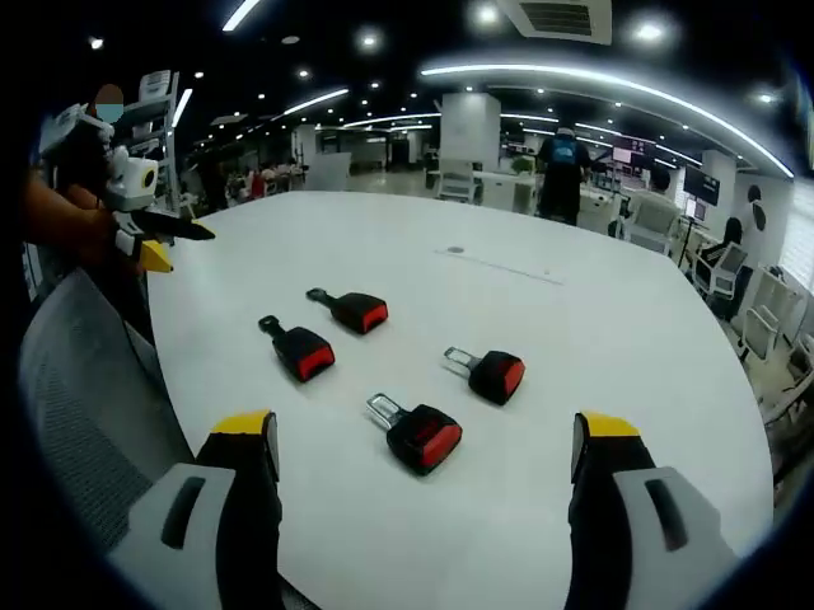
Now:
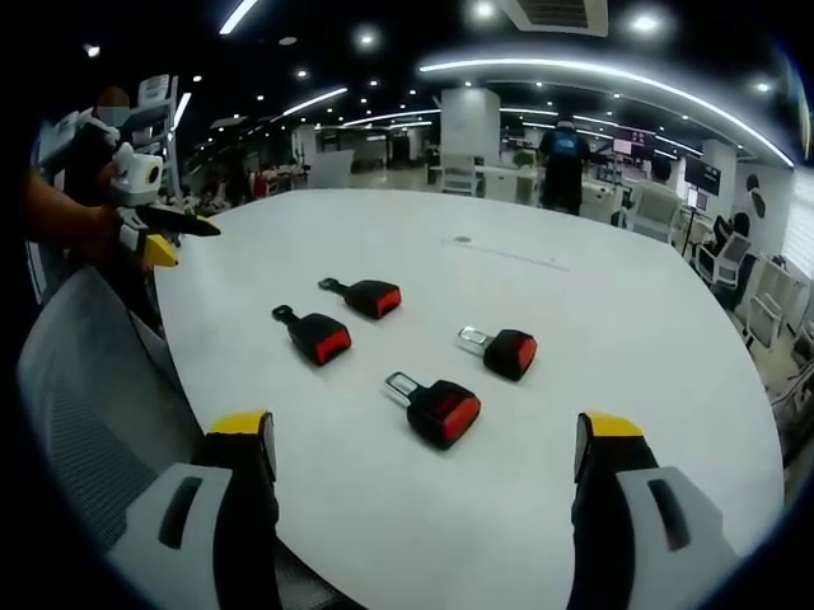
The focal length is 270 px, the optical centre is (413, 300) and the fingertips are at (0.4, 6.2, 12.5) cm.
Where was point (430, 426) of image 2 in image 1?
[410, 452]
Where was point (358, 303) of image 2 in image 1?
[344, 316]
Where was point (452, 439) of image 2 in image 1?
[431, 465]
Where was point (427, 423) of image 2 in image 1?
[407, 449]
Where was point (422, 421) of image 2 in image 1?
[403, 446]
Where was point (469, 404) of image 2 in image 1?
[450, 431]
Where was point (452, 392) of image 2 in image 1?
[432, 418]
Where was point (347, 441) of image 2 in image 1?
[327, 463]
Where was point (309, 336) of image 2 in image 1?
[293, 351]
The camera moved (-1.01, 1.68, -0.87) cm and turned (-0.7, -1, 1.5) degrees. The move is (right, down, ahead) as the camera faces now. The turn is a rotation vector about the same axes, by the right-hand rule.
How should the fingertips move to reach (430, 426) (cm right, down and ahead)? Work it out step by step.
Match in image 1: (410, 452)
Lens distortion: too large to triangulate
Depth by eye ≈ 19.5 cm
Right of the camera ≈ 1.3 cm
Down from the camera ≈ 9.9 cm
From the fingertips = (right, down, depth) - fingertips = (1.3, 9.9, 19.5) - (0.4, 6.2, 12.5) = (0.9, 3.7, 7.0) cm
Between the fingers? no
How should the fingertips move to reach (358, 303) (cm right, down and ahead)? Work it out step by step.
Match in image 1: (344, 316)
Lens distortion: too large to triangulate
Depth by eye ≈ 36.5 cm
Right of the camera ≈ -7.7 cm
Down from the camera ≈ 0.4 cm
From the fingertips = (right, down, depth) - fingertips = (-7.7, 0.4, 36.5) - (0.4, 6.2, 12.5) = (-8.1, -5.8, 24.0) cm
Between the fingers? no
